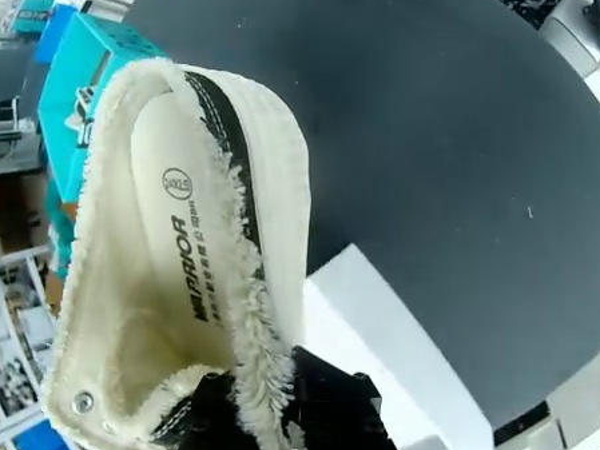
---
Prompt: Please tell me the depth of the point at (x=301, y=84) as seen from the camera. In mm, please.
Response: 340 mm

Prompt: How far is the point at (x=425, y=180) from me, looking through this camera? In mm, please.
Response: 296 mm

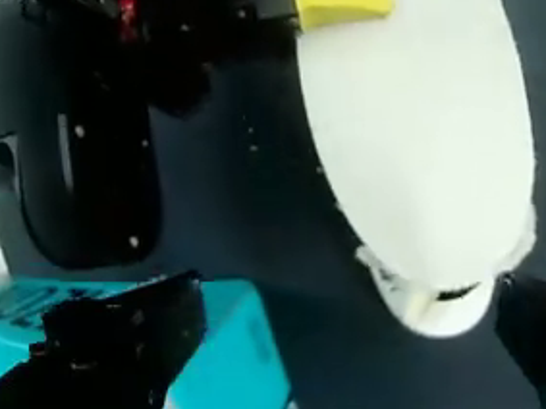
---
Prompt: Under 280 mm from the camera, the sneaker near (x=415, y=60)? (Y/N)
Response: Y

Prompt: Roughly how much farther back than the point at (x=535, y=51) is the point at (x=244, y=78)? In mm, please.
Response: 84 mm

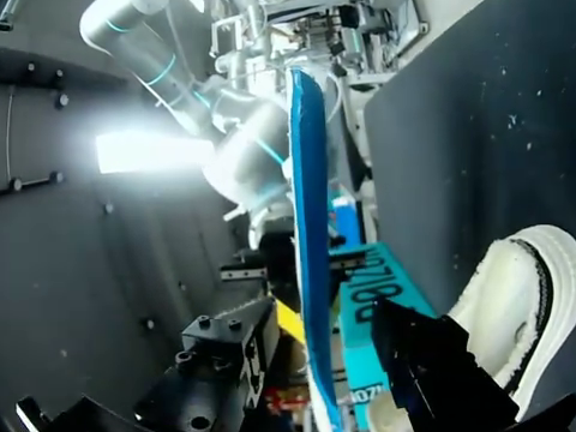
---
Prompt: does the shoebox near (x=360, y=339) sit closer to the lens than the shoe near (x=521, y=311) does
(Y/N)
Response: N

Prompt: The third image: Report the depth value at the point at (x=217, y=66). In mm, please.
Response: 1265 mm

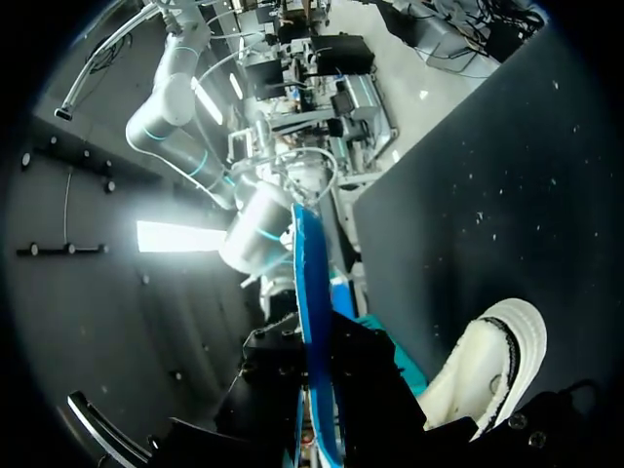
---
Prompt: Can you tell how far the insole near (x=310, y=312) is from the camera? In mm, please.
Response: 87 mm

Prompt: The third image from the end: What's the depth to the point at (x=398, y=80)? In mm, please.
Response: 133 mm

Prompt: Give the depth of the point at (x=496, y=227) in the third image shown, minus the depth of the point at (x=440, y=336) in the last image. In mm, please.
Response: -77 mm

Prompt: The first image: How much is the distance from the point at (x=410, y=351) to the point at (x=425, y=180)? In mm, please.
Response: 185 mm

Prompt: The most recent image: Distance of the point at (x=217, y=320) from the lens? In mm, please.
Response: 4011 mm

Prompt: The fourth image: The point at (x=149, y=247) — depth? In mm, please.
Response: 1503 mm

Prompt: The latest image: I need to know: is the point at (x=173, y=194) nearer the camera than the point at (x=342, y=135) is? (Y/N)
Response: N

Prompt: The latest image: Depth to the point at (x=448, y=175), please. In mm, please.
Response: 179 mm

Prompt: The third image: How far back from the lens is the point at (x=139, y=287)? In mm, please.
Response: 2834 mm

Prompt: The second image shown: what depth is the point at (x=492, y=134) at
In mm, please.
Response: 128 mm

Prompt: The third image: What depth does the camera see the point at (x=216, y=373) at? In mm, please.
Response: 71 mm

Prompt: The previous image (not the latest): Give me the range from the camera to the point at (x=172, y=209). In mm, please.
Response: 3999 mm

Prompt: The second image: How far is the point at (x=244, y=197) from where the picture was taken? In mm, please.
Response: 359 mm

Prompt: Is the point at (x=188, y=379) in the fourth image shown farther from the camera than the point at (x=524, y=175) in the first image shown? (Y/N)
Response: Y

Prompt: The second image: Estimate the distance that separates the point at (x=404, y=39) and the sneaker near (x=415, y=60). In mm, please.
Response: 9 mm

